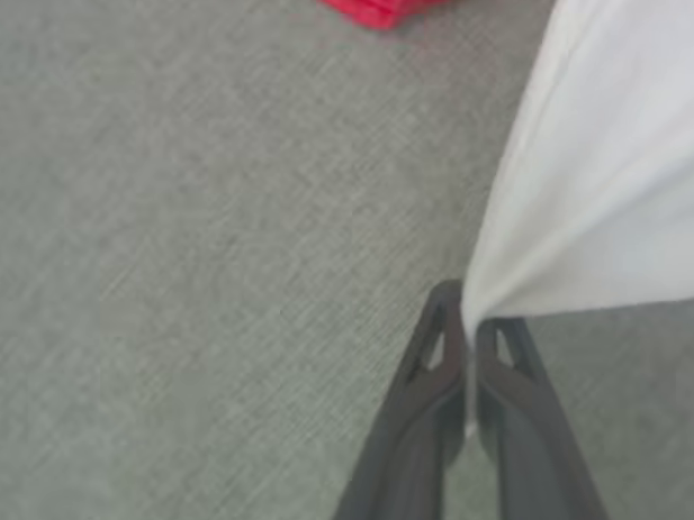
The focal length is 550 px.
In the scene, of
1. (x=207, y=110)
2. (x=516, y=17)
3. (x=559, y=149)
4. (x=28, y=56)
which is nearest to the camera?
(x=559, y=149)

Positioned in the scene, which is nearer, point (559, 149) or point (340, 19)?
point (559, 149)

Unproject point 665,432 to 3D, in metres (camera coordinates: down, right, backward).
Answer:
(0.042, 0.075, -0.118)

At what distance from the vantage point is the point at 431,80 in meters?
0.142

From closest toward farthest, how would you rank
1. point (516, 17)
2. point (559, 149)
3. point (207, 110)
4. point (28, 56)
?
point (559, 149) → point (516, 17) → point (207, 110) → point (28, 56)

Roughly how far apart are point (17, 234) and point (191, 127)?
63 millimetres

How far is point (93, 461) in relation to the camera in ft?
0.551

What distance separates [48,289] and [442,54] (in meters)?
0.129

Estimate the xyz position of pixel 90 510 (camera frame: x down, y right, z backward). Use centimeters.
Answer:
(6.7, -6.7, -16.7)

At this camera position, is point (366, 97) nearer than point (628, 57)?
No

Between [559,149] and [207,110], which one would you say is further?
[207,110]

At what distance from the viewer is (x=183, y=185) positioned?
0.166 m

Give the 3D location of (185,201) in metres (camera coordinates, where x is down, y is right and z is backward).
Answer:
(-0.016, -0.042, -0.165)

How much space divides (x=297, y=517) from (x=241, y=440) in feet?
0.079

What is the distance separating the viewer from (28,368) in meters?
0.179

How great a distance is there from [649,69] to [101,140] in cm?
15.1

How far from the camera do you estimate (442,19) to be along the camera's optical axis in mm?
143

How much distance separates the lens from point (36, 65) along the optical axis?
19.3cm

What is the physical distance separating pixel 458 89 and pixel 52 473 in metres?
0.152

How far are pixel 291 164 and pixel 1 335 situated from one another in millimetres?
100

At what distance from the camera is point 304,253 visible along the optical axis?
15.1 centimetres

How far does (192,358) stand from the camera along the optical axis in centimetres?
16.0

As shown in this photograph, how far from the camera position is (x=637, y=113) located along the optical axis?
10.5 cm
